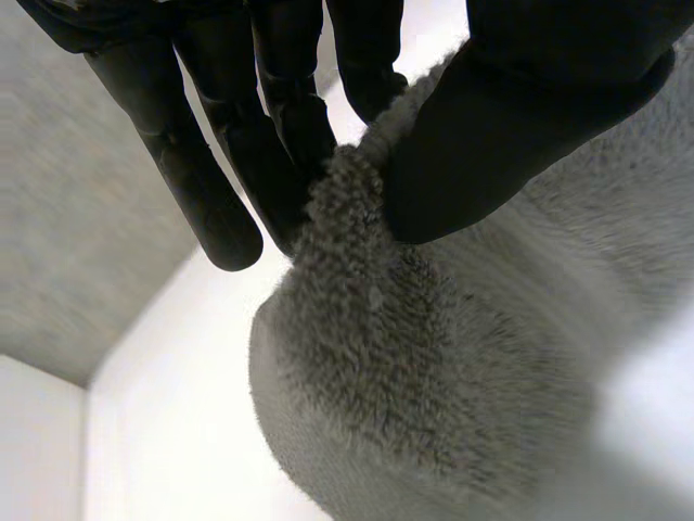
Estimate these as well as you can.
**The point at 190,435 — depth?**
38.8 cm

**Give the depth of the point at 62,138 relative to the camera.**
54.6 cm

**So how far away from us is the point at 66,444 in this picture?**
48.9 cm

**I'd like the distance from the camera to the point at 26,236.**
55.3 cm

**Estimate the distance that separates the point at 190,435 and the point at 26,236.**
37.6 cm

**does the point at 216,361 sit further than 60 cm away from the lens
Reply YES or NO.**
NO

